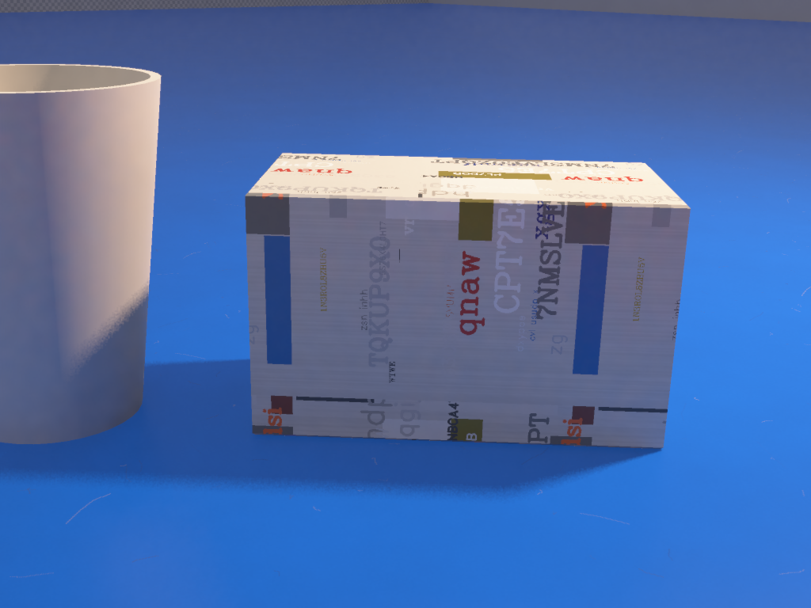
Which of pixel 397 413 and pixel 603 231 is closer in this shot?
pixel 603 231

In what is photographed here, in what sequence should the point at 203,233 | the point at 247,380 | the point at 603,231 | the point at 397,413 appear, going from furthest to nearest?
1. the point at 203,233
2. the point at 247,380
3. the point at 397,413
4. the point at 603,231

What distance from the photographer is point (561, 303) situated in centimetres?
29.3

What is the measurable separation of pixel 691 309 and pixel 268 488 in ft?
0.751

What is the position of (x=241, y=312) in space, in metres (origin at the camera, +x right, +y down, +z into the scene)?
(-0.069, 0.003, 0.419)

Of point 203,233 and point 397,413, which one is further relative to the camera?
point 203,233

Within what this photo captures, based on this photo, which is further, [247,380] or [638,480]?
[247,380]

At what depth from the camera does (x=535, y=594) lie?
234 millimetres

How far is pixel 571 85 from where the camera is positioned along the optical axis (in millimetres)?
1255

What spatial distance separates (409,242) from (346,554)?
91 millimetres

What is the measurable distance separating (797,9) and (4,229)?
3196mm

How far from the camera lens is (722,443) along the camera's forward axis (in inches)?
12.27

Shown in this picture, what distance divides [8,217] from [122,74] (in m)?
0.074

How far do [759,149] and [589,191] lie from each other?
59.4 centimetres

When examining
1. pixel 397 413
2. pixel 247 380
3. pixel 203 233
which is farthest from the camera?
pixel 203 233

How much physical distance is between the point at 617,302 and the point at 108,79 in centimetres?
17.7

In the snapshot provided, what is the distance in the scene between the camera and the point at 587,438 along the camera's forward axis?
0.306 meters

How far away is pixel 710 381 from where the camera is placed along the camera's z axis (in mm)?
359

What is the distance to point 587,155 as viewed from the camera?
0.788 metres

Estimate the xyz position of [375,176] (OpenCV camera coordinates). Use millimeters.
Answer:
(-9, -40, 312)

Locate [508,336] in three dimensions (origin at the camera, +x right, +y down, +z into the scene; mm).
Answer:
(30, 9, 297)

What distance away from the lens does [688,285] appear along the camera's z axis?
468 mm

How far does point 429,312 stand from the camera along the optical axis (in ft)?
0.968
